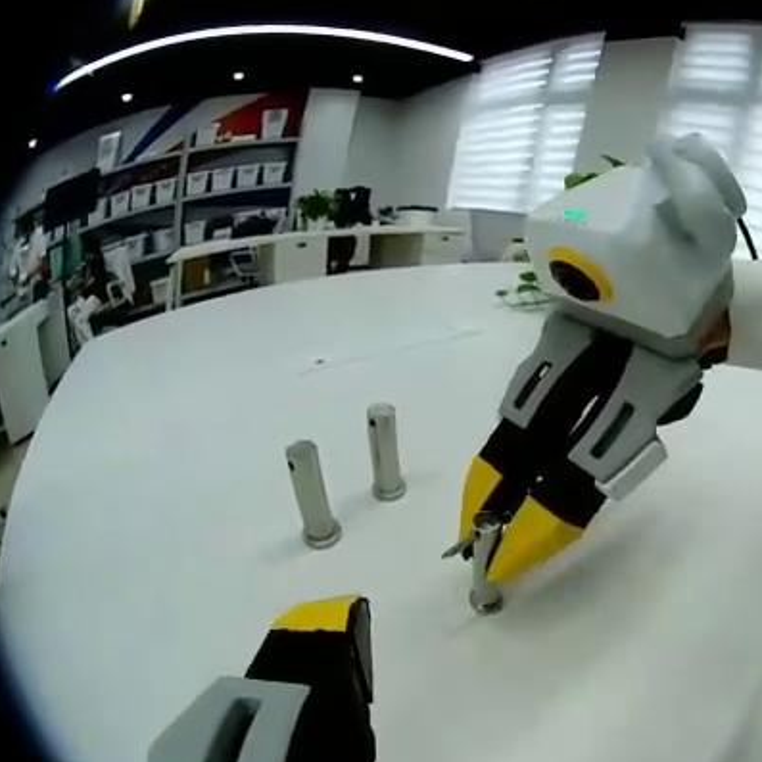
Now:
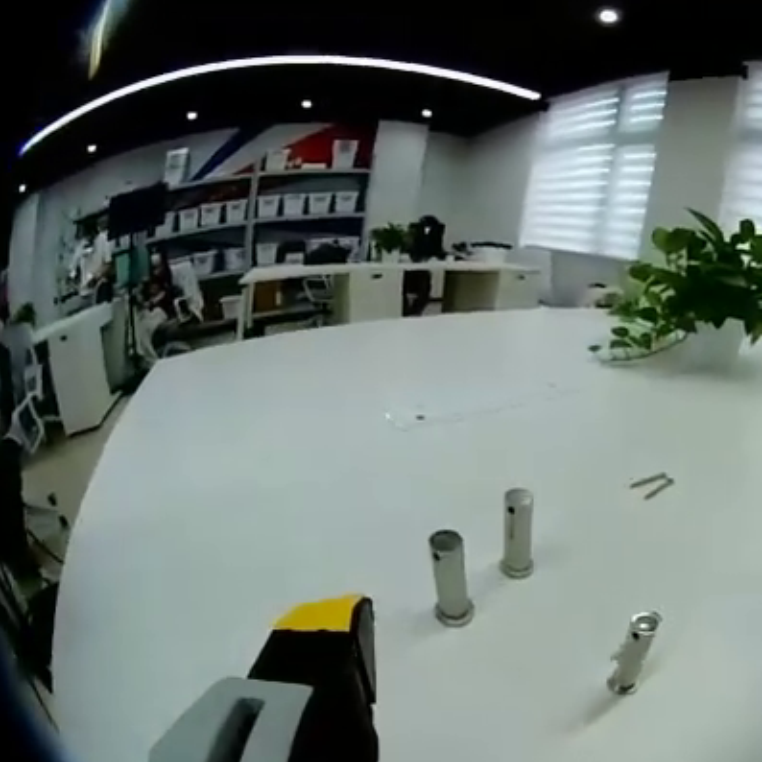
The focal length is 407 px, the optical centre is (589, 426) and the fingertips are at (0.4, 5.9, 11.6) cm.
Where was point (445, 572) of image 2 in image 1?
[303, 486]
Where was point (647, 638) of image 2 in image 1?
[490, 535]
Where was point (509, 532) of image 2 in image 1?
[375, 450]
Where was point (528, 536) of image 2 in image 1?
[395, 453]
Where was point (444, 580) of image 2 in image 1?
[304, 497]
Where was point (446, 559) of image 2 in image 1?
[301, 470]
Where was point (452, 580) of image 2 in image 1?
[310, 496]
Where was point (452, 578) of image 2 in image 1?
[310, 493]
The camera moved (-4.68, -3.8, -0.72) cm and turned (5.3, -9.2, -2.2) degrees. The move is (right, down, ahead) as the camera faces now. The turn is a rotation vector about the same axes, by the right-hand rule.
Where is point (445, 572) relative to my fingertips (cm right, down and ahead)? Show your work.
Match in image 1: (303, 486)
Lens distortion: too large to triangulate
Depth by eye ≈ 20.8 cm
Right of the camera ≈ -8.1 cm
Down from the camera ≈ 8.2 cm
From the fingertips = (right, down, depth) - fingertips = (-8.1, 8.2, 20.8) - (0.4, 5.9, 11.6) = (-8.5, 2.3, 9.2) cm
Between the fingers? no
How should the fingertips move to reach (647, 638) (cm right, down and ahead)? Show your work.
Match in image 1: (490, 535)
Lens distortion: too large to triangulate
Depth by eye ≈ 17.5 cm
Right of the camera ≈ 2.8 cm
Down from the camera ≈ 10.2 cm
From the fingertips = (right, down, depth) - fingertips = (2.8, 10.2, 17.5) - (0.4, 5.9, 11.6) = (2.4, 4.3, 5.9) cm
Between the fingers? no
